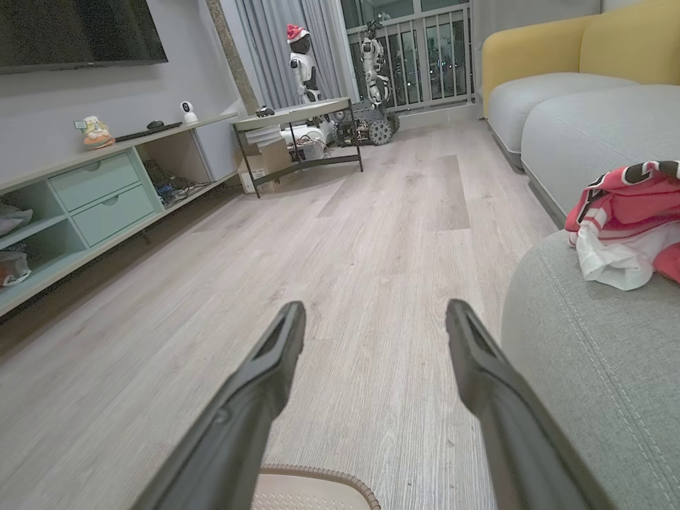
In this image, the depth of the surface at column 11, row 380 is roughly 1.1 meters.
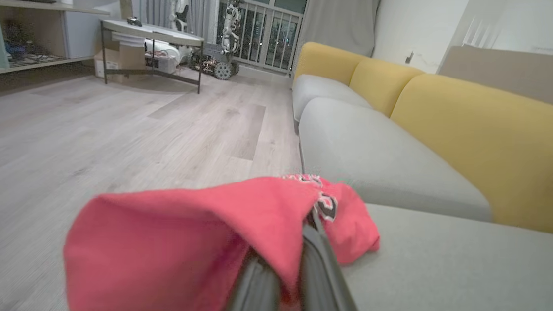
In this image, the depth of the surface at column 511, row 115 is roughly 0.8 meters.
